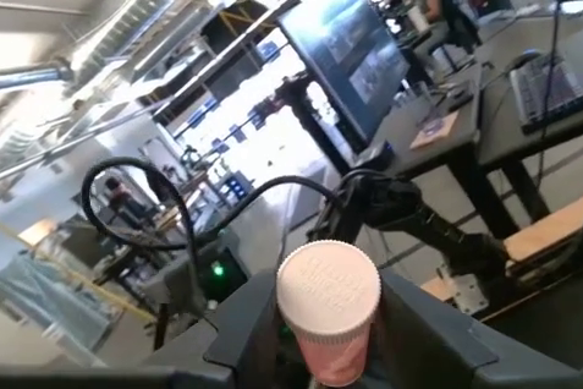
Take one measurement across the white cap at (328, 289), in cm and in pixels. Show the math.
Physical size ≈ 2.6 cm
Endpoints: (328, 241), (328, 343)
Size in the image = 343 − 241 = 102 px
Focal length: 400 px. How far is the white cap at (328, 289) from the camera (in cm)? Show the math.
Depth = focal length × physical size ÷ size in the image = 400 × 2.6 ÷ 102 = 10.2 cm
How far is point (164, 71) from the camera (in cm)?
524.3
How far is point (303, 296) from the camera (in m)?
0.097
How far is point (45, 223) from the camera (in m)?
4.660
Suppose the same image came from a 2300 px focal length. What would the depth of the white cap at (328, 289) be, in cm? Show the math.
Depth = focal length × physical size ÷ size in the image = 2300 × 2.6 ÷ 102 = 58.6 cm
